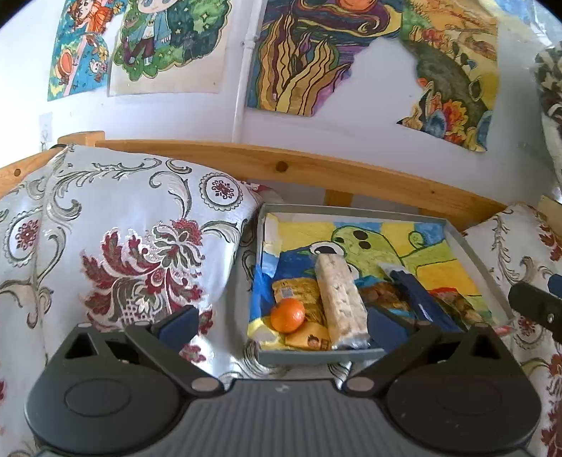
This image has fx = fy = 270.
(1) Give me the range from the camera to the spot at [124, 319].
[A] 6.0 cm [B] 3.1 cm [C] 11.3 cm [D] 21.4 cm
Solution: [D] 21.4 cm
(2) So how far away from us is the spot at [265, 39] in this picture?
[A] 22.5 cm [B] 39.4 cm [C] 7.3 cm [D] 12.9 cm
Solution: [B] 39.4 cm
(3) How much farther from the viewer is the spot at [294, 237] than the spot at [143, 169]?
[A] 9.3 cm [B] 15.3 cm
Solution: [A] 9.3 cm
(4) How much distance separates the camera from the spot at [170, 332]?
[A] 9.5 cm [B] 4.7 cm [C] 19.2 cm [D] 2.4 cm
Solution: [A] 9.5 cm
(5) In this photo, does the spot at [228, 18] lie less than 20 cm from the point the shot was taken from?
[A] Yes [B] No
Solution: [B] No
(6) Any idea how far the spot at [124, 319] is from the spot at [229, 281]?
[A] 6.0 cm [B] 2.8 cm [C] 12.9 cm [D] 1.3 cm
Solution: [C] 12.9 cm
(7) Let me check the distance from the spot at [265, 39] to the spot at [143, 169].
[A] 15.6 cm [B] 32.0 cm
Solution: [B] 32.0 cm
